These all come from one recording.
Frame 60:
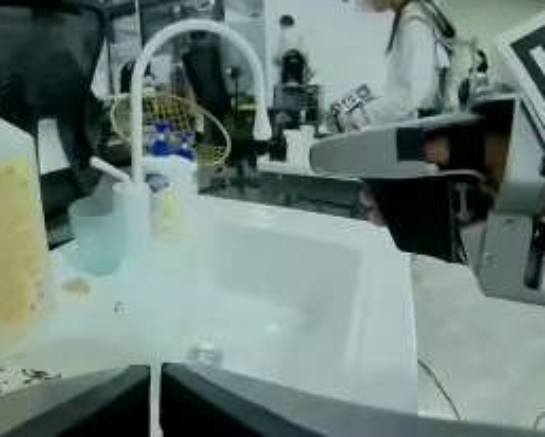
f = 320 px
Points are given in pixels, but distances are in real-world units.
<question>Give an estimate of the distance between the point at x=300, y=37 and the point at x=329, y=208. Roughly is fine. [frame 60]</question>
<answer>3.76 m</answer>
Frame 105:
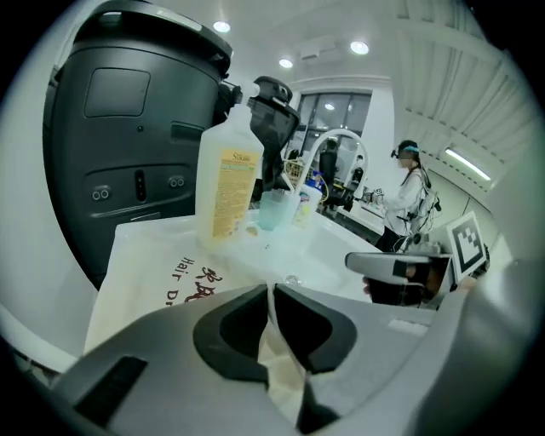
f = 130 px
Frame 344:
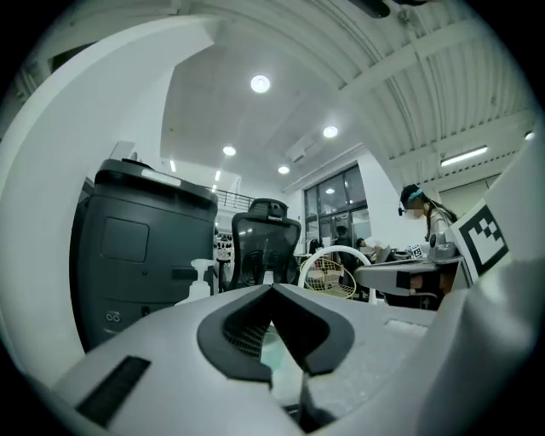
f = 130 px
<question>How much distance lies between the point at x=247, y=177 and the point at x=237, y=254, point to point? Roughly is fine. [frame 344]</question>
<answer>6.14 m</answer>
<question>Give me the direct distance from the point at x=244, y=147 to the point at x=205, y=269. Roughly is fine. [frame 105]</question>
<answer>0.21 m</answer>
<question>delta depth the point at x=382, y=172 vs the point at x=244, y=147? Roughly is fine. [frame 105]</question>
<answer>2.85 m</answer>
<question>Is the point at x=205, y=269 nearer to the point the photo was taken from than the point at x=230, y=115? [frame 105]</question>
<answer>no</answer>
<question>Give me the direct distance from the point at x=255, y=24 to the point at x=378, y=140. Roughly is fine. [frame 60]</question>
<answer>5.09 m</answer>
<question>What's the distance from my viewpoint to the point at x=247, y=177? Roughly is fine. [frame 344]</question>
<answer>6.36 m</answer>
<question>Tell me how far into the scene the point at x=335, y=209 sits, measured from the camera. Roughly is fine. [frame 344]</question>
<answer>5.24 m</answer>
